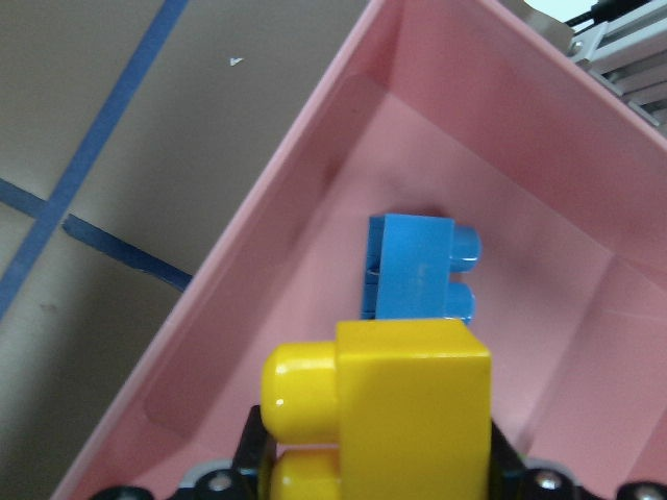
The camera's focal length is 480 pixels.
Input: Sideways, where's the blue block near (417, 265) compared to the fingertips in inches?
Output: 1 inch to the right
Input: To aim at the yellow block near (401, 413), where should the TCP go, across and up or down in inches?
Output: 0 inches to the right / 1 inch up
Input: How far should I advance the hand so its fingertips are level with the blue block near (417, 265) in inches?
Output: roughly 4 inches
